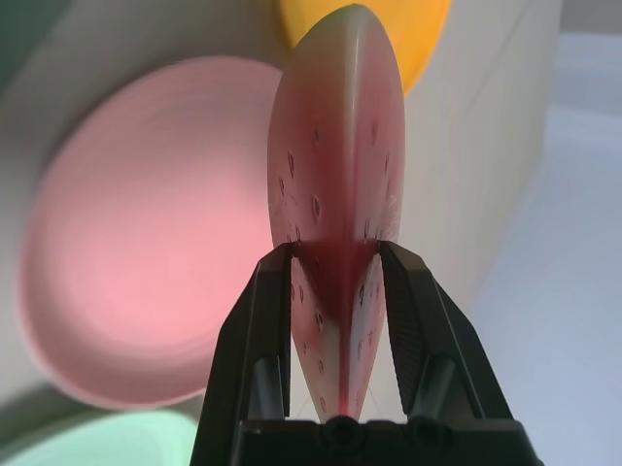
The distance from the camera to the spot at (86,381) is 18.2 centimeters.
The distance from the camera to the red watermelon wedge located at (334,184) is 10.0 centimeters.
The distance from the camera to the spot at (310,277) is 12.3 centimeters.
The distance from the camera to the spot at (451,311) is 9.2 centimeters.
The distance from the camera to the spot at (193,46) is 18.2 centimeters.
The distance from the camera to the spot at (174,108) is 18.0 centimeters.
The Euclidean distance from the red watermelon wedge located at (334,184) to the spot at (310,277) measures 3.5 centimeters.
